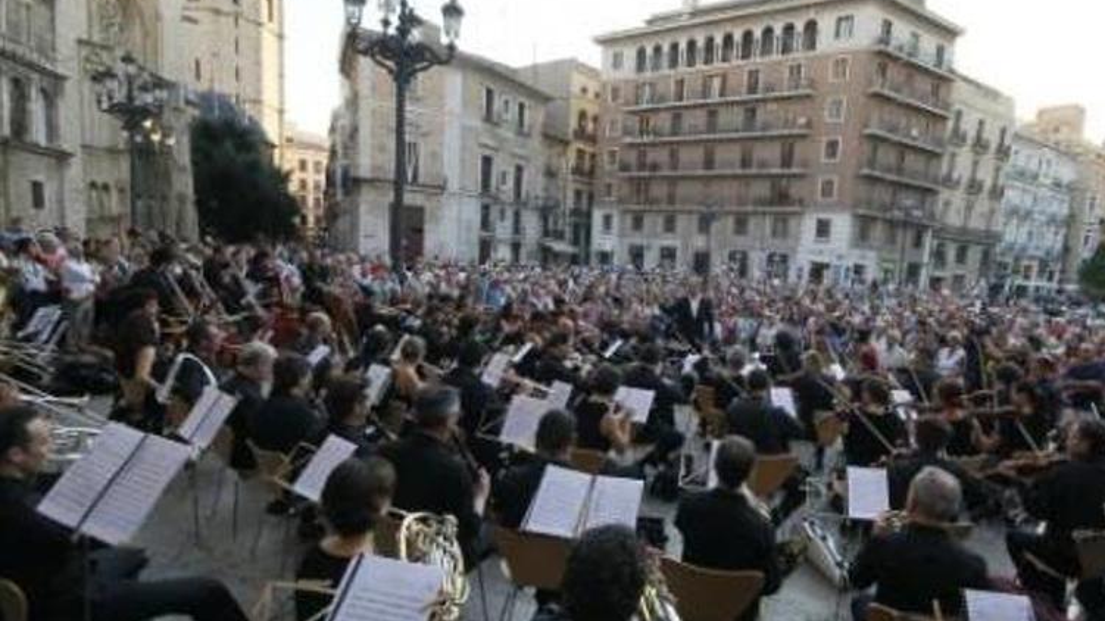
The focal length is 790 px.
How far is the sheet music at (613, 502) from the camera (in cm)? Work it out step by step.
Endpoints: (588, 502), (641, 501)
Actual size: about 27.8 cm
Size in pixels = sqrt((641 - 588)^2 + (502 - 501)^2) = 53 px
Depth = focal length * actual size / size in pixels = 790 * 27.8 / 53 = 414.4 cm
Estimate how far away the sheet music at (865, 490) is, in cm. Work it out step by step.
Endpoints: (867, 467), (867, 521)
Actual size: about 34.8 cm
Size in pixels = 521 - 467 = 54 px
Depth = focal length * actual size / size in pixels = 790 * 34.8 / 54 = 509.1 cm
